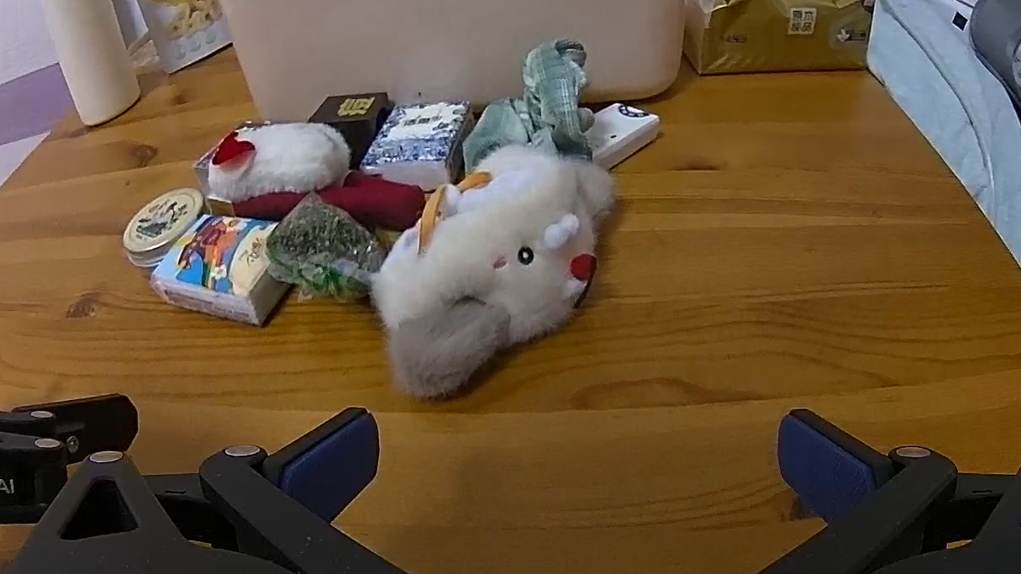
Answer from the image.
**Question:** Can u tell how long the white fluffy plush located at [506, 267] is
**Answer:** Approximately 0.110 m.

